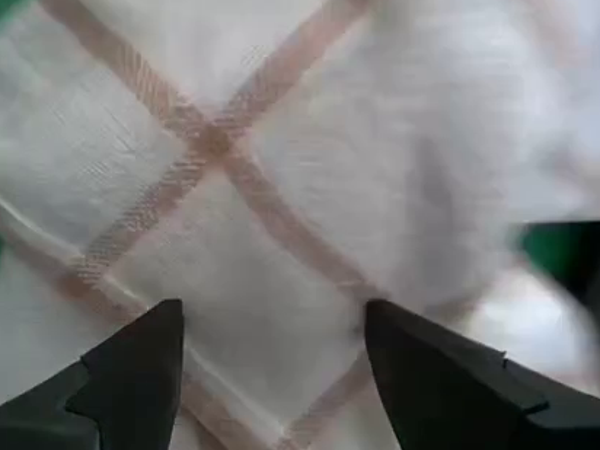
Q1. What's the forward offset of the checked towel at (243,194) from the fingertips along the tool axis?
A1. 17 millimetres.

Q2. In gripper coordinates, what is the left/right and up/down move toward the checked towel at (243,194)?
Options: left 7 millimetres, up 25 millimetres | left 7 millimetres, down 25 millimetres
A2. left 7 millimetres, up 25 millimetres

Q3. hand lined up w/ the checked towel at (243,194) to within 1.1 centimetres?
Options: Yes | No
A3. No

